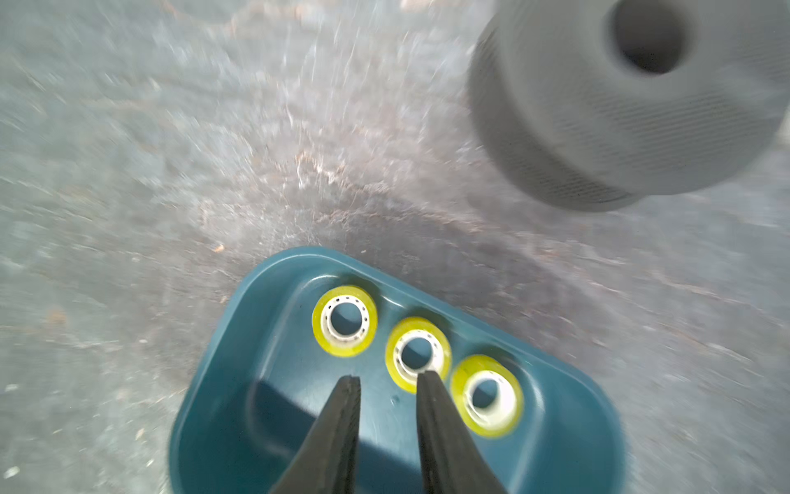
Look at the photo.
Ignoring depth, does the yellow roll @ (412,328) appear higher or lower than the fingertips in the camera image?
The yellow roll @ (412,328) is higher in the camera image.
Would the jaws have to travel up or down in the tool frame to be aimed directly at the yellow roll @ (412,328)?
In the gripper's frame, the vertical direction toward the yellow roll @ (412,328) is down.
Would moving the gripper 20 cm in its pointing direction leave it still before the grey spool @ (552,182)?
No
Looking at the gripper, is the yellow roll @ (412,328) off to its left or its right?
Right, as far as I can tell.
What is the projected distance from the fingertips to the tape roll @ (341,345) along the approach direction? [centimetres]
About 8.8 cm along the axis.
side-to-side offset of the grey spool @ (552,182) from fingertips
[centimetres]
13.6 cm right, roughly.
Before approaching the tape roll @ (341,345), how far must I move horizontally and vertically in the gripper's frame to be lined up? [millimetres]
The in-plane displacement from the gripper axis to the tape roll @ (341,345) amounts to 37 mm left and 69 mm down.
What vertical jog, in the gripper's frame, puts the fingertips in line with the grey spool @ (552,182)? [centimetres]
The gripper's vertical error to the grey spool @ (552,182), expressed in its own frame, is 2.4 cm up.
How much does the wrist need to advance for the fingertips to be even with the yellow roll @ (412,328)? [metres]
Approx. 0.094 m.
